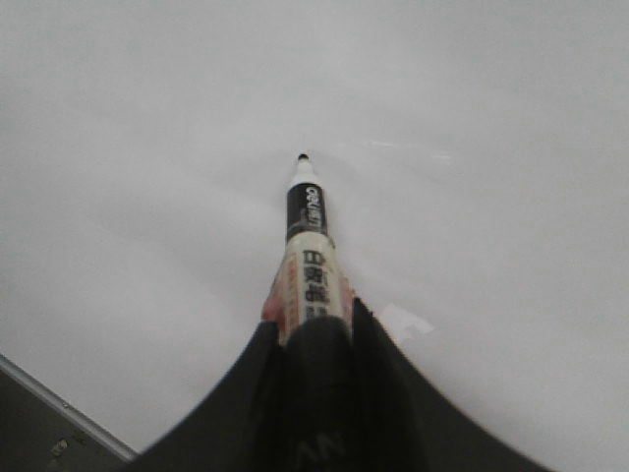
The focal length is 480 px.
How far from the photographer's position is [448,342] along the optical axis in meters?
0.21

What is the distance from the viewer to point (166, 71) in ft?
0.74

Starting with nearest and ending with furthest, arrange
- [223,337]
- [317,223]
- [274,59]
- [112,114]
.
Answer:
[317,223] → [274,59] → [112,114] → [223,337]

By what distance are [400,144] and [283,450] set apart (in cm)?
14.0

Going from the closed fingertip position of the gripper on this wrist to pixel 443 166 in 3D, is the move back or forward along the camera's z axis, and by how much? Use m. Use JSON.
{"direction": "forward", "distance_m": 0.066}

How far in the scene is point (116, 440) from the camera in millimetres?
381

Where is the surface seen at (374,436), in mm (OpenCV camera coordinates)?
(9, 31, 70)

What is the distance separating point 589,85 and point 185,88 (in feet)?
0.53

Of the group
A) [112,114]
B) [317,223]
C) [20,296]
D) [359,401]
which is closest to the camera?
[359,401]

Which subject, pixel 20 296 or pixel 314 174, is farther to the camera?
pixel 20 296

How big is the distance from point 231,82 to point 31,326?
0.910ft

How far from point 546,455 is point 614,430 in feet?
0.10

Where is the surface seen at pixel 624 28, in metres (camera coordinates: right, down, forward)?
(0.093, -0.059, 0.145)

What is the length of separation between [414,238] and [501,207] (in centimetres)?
3.6

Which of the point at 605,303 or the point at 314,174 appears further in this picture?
the point at 314,174

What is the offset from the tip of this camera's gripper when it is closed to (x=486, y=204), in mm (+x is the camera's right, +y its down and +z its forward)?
(62, -40, 63)

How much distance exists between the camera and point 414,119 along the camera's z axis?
0.592ft

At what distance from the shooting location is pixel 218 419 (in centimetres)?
7.4

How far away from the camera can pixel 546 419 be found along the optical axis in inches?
7.89

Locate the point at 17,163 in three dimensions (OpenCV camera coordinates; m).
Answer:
(-0.181, -0.037, 0.300)

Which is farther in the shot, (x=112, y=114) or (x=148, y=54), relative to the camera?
(x=112, y=114)

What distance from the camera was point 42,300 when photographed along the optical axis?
1.147 ft

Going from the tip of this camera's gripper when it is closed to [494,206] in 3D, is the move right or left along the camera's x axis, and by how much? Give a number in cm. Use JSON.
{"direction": "right", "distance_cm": 6.4}

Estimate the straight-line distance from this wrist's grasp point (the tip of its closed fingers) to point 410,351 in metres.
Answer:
0.12

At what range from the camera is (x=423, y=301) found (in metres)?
0.21

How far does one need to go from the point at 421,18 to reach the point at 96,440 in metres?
0.39

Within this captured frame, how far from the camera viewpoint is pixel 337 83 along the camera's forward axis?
0.19 metres
